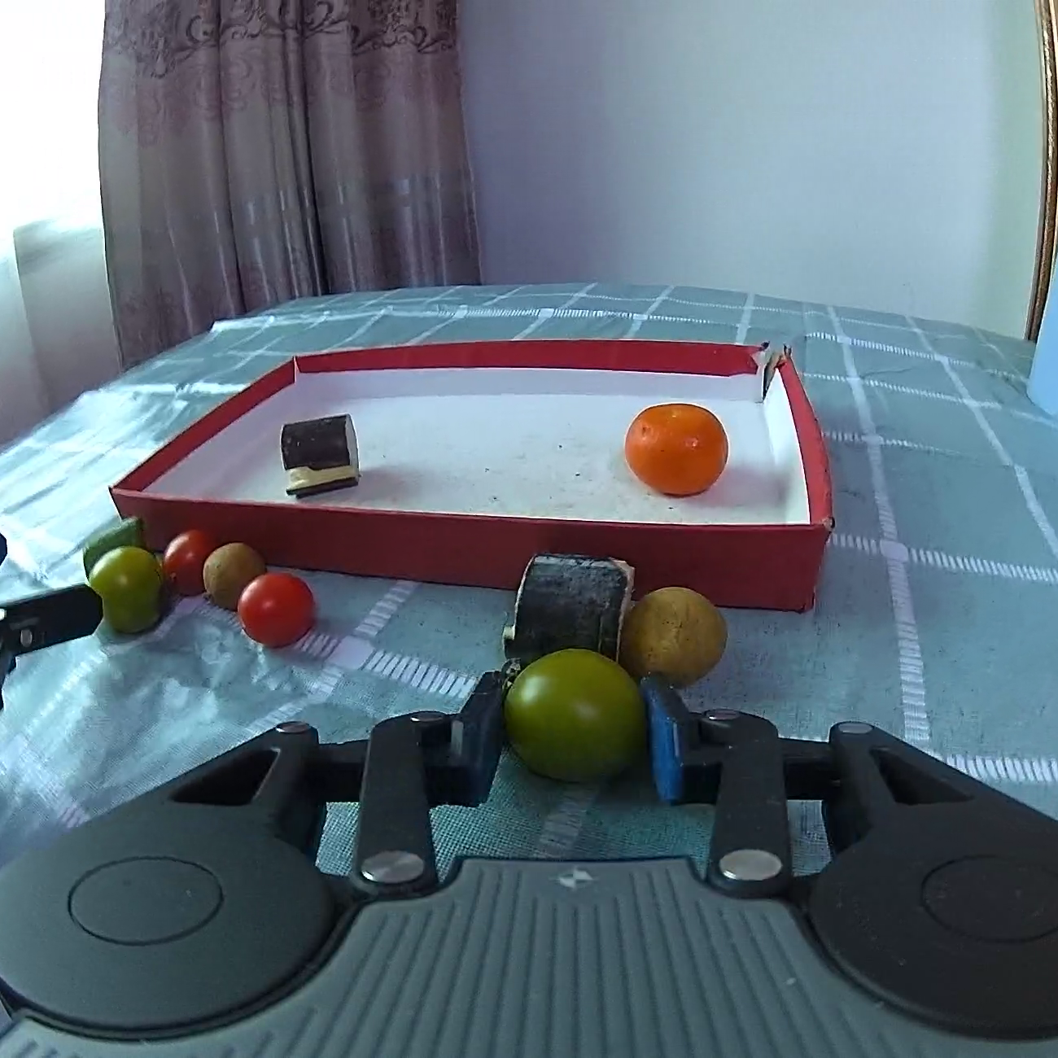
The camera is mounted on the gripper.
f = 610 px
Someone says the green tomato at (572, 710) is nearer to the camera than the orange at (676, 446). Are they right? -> yes
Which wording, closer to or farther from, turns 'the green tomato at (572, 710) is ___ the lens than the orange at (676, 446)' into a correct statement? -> closer to
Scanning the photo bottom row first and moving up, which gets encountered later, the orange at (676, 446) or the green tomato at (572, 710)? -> the orange
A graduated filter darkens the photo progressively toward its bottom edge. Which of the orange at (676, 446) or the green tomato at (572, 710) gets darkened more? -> the green tomato
